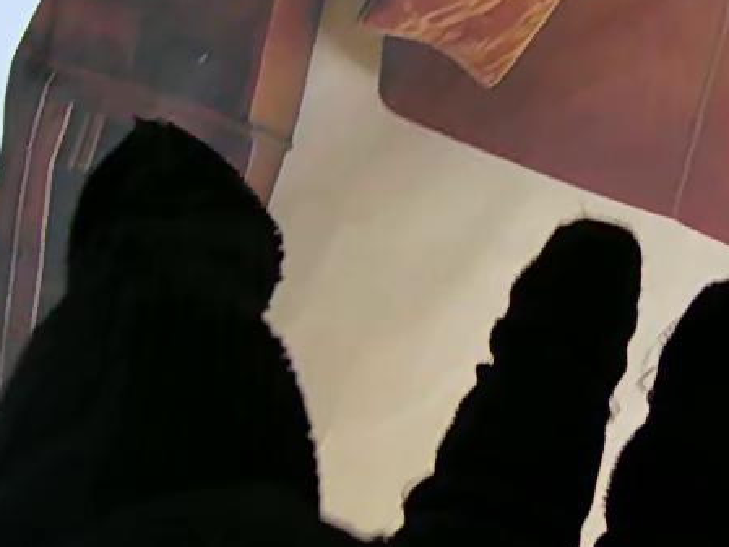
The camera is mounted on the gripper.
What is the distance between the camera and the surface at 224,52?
About 101.1 centimeters.

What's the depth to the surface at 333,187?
About 101.6 centimeters.

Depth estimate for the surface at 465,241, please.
About 89.0 centimeters.

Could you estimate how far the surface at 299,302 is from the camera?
About 105.4 centimeters.

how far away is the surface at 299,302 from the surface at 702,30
About 54.8 centimeters.

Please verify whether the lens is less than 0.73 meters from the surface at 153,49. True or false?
False.

